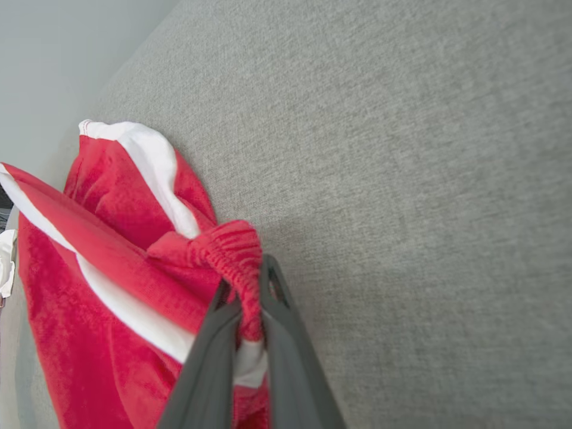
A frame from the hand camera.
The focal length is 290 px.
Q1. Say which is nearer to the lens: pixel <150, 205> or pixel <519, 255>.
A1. pixel <519, 255>

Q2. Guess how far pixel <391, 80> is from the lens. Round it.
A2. 12 cm, roughly.

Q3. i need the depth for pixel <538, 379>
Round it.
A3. About 8 cm from the camera.

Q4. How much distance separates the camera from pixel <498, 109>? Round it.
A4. It's 10 cm away.

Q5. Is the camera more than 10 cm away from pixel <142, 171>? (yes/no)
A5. yes

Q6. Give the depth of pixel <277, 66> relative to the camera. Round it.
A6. Approximately 15 cm.

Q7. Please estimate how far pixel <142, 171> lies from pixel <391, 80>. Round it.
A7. Roughly 14 cm in a straight line.

